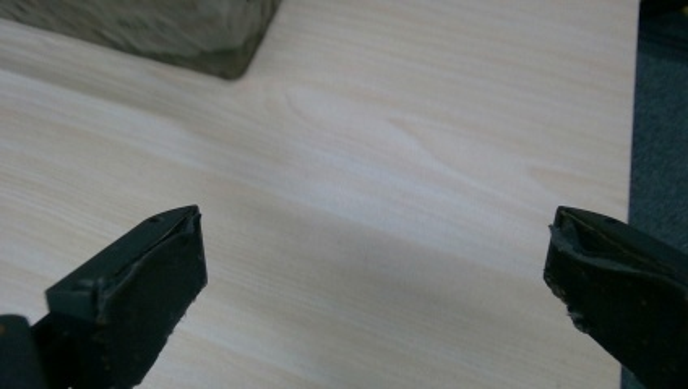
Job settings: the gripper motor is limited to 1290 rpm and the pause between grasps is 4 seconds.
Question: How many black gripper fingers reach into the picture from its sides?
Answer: There are two black gripper fingers.

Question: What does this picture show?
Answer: Two black gripper fingers are held over a pale wood-grain tabletop, with the corner of a mottled grey-brown object at the top left and a dark blue-grey area beyond the right edge.

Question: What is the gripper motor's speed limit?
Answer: 1290 rpm

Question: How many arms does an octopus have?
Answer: An octopus has eight arms.

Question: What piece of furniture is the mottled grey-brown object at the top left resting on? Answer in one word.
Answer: Table

Question: Which is nearer to the camera, would you say: the spot near <210, 41> or pixel <262, 365>?
Answer: pixel <262, 365>

